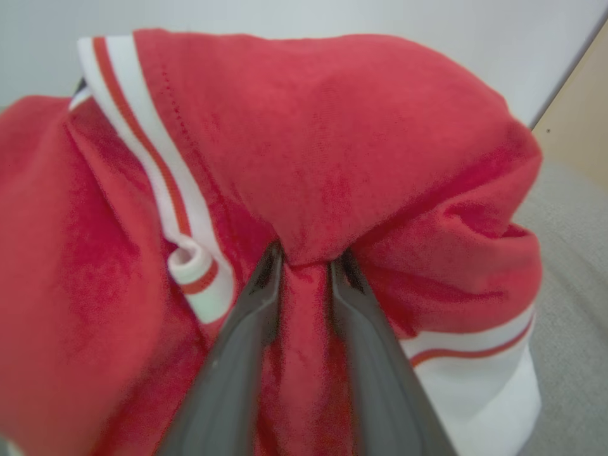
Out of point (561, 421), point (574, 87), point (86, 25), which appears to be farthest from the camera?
point (574, 87)

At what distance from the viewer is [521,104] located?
936mm

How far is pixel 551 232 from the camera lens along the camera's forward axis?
29.7cm

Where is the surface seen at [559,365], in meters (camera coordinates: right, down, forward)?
(0.151, 0.082, 0.181)

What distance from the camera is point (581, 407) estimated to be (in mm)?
165

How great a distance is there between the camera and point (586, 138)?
2.658ft

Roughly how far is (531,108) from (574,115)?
0.451 ft

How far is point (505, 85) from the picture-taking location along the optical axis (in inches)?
33.50

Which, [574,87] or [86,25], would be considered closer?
[86,25]

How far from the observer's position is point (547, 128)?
0.921 metres

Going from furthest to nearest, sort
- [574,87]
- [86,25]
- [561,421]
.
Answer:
[574,87] → [86,25] → [561,421]

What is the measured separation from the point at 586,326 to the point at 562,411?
0.292ft

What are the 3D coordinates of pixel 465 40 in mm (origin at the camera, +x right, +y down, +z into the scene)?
(361, -420, 676)

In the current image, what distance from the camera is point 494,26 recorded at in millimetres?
692

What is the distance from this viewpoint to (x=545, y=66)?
34.57 inches

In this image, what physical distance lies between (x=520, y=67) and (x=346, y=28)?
2.012ft

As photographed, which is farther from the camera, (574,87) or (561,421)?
(574,87)

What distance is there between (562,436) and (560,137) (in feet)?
3.396

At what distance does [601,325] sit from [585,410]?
91 mm

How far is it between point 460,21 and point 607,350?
2.254 ft

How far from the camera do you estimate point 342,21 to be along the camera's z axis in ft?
1.718

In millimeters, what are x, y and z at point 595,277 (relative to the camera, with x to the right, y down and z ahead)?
(256, 44, 267)
